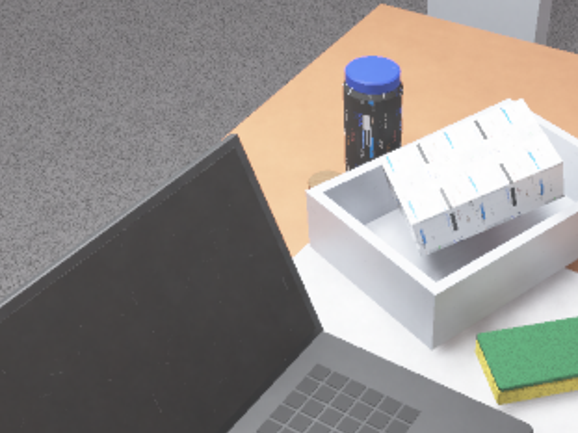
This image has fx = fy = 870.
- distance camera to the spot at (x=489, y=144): 882 millimetres
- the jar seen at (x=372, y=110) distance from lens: 954 millimetres
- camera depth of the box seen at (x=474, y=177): 862 millimetres
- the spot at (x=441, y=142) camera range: 902 millimetres
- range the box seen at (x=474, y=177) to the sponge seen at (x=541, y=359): 197 millimetres
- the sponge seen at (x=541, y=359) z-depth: 777 millimetres
